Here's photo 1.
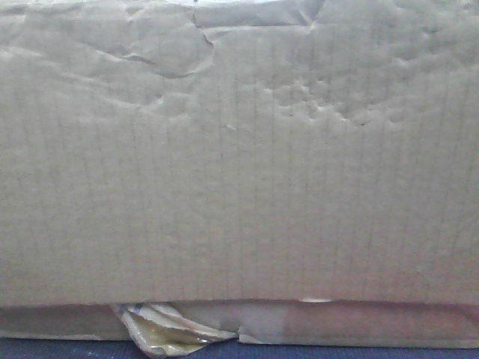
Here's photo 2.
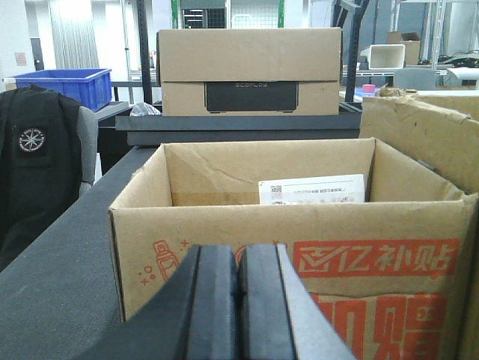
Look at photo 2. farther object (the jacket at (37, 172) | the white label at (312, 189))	The jacket
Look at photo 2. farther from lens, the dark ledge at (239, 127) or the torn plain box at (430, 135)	The dark ledge
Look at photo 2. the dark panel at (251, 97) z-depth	96.3cm
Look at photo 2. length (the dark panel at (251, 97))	24.0cm
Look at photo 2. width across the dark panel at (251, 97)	7.3cm
